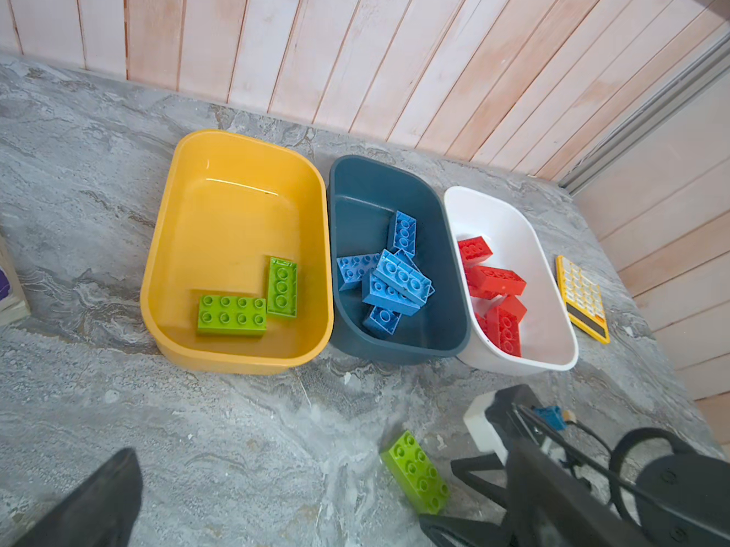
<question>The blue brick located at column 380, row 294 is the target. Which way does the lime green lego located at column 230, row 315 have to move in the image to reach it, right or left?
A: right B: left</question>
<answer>A</answer>
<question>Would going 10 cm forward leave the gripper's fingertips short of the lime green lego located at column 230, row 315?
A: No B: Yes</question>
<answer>B</answer>
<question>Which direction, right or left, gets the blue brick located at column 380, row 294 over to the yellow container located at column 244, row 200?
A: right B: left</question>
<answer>B</answer>
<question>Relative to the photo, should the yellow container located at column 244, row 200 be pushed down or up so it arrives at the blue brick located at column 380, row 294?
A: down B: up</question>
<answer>A</answer>
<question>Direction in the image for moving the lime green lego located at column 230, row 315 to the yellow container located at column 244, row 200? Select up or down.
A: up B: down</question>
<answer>A</answer>
